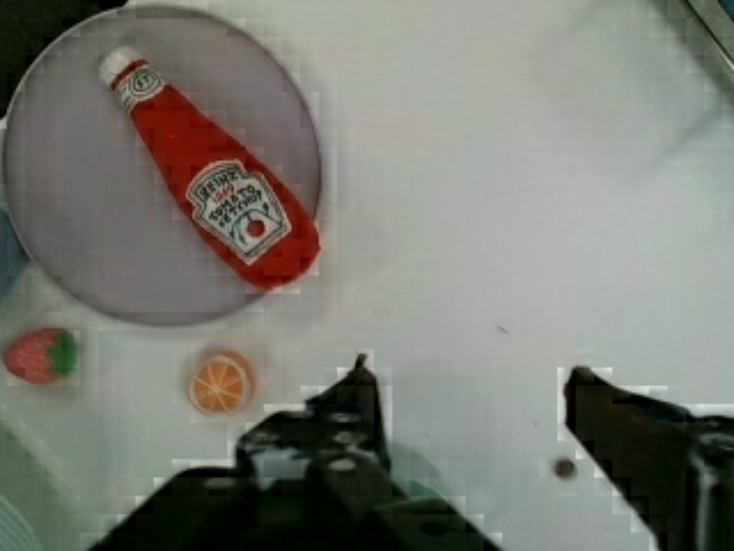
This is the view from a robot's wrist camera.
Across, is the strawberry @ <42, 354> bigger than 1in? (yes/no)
Yes
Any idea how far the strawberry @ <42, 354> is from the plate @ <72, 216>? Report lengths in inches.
4.3in
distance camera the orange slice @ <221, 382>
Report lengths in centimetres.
56.0cm
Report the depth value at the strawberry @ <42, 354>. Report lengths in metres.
0.546m
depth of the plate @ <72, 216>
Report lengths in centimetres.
55.8cm
